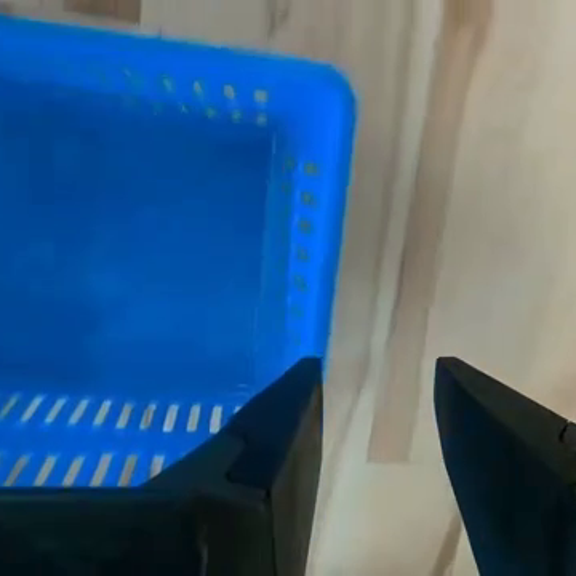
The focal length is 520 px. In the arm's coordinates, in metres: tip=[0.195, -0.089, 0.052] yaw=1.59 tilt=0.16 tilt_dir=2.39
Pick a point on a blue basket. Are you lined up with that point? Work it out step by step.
Blue basket: at (64, 240)
Where the gripper would land: (344, 293)
Offset right in the image ≈ -0.092 m
Offset up in the image ≈ 0.023 m
Image right, in the arm's axes = (cos(yaw), sin(yaw)) = (cos(1.59), sin(1.59)) = (-0.019, 1.000)
Image up, in the arm's axes = (-sin(yaw), cos(yaw)) = (-1.000, -0.019)
Move = offset right × image right + offset up × image up = -0.092 × (-0.019, 1.000) + 0.023 × (-1.000, -0.019) = (-0.021, -0.092) m
Goal = tip + move = (0.195, -0.089) + (-0.021, -0.092) = (0.174, -0.181) m
Length of the move = √((-0.021)² + (-0.092)²) = 0.094 m
Lined up (within 0.02 m)? 0.094 ≥ 0.02, so no
